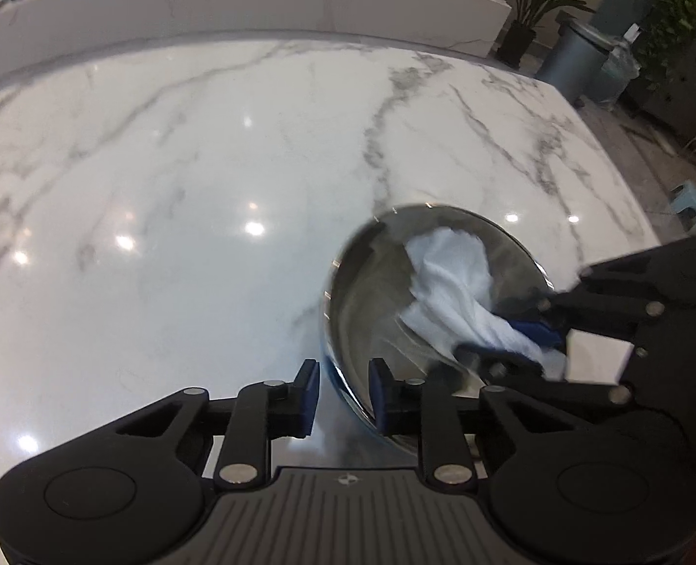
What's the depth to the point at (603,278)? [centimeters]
13.5 centimeters
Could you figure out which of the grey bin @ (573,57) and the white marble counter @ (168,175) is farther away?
the grey bin
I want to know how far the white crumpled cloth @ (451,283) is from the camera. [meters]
0.184 meters
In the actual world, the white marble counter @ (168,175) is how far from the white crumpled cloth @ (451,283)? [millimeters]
212 millimeters
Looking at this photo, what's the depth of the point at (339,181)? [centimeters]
27.1 centimeters
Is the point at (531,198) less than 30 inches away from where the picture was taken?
yep
